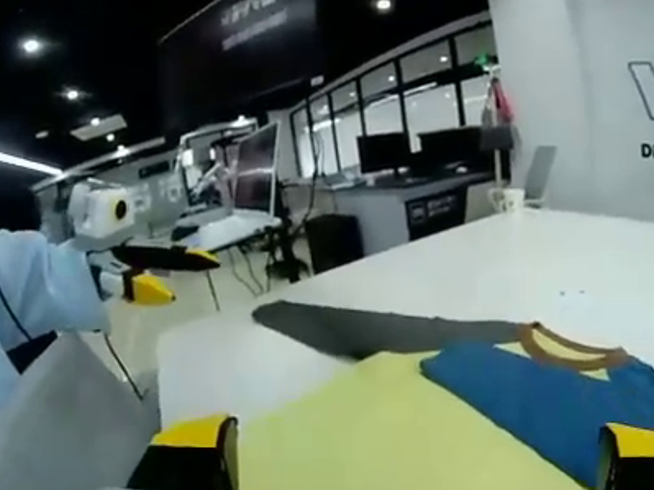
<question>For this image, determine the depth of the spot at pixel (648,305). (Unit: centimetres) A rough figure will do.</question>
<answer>about 33 centimetres</answer>
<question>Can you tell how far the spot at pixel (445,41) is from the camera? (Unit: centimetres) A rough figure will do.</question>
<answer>about 354 centimetres</answer>
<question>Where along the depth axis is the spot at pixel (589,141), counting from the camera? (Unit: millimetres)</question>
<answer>about 1885 millimetres</answer>
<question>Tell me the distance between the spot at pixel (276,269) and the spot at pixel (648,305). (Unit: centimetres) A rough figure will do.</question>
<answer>about 346 centimetres</answer>
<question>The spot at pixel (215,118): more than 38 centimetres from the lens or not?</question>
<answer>yes</answer>
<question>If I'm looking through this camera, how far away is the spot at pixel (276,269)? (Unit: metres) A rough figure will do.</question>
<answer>about 3.64 metres</answer>
